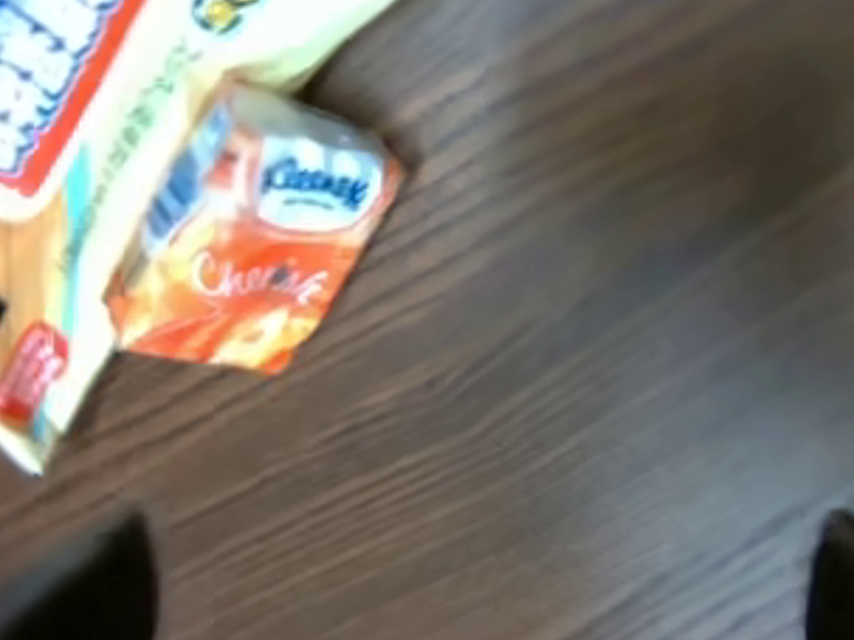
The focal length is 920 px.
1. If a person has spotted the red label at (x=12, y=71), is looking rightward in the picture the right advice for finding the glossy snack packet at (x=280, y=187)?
Yes.
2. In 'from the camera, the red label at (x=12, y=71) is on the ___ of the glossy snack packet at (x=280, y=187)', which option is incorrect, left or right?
Right.
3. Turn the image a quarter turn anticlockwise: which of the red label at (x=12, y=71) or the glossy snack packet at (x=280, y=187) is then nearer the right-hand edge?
The glossy snack packet.
